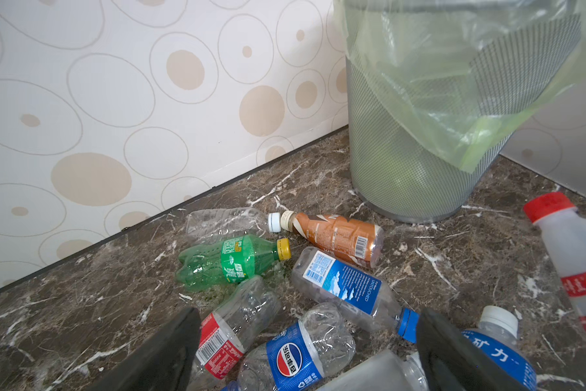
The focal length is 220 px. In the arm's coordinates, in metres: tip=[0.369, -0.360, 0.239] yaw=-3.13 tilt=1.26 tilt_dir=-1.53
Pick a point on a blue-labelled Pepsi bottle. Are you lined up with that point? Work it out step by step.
Blue-labelled Pepsi bottle: pixel (302, 352)
Spot straight below the gripper: (323, 389)
Gap right in the picture ~ -0.018 m
Gap up in the picture ~ 0.023 m
Picture right, in the arm's axes = (cos(yaw), sin(yaw)) = (cos(-3.13), sin(-3.13)) = (-1.000, -0.012)
Picture up, in the arm's axes = (-sin(yaw), cos(yaw)) = (0.012, -1.000)
Move = gap right * picture right + gap up * picture up = -0.018 * (-1.000, -0.012) + 0.023 * (0.012, -1.000) = (0.018, -0.023) m
New position = tip + move = (0.369, -0.360) + (0.018, -0.023) = (0.387, -0.383) m
Length of the move = sqrt(0.018**2 + (-0.023)**2) = 0.029 m
Lined up (within 0.02 m)? 0.029 >= 0.02, so no
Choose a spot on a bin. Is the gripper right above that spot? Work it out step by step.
Bin: pixel (403, 152)
Spot straight below the gripper: (323, 389)
Gap right in the picture ~ 0.124 m
Gap up in the picture ~ 0.212 m
Picture right, in the arm's axes = (cos(yaw), sin(yaw)) = (cos(-3.13), sin(-3.13)) = (-1.000, -0.012)
Picture up, in the arm's axes = (-sin(yaw), cos(yaw)) = (0.012, -1.000)
Move = gap right * picture right + gap up * picture up = 0.124 * (-1.000, -0.012) + 0.212 * (0.012, -1.000) = (-0.121, -0.213) m
New position = tip + move = (0.369, -0.360) + (-0.121, -0.213) = (0.248, -0.573) m
Length of the move = sqrt((-0.121)**2 + (-0.213)**2) = 0.245 m
Lined up (within 0.02 m)? 0.245 >= 0.02, so no
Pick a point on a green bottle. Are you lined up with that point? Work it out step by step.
Green bottle: pixel (231, 263)
Spot straight below the gripper: (323, 389)
Gap right in the picture ~ -0.119 m
Gap up in the picture ~ 0.124 m
Picture right, in the arm's axes = (cos(yaw), sin(yaw)) = (cos(-3.13), sin(-3.13)) = (-1.000, -0.012)
Picture up, in the arm's axes = (-sin(yaw), cos(yaw)) = (0.012, -1.000)
Move = gap right * picture right + gap up * picture up = -0.119 * (-1.000, -0.012) + 0.124 * (0.012, -1.000) = (0.120, -0.123) m
New position = tip + move = (0.369, -0.360) + (0.120, -0.123) = (0.489, -0.483) m
Length of the move = sqrt(0.120**2 + (-0.123)**2) = 0.172 m
Lined up (within 0.02 m)? 0.172 >= 0.02, so no
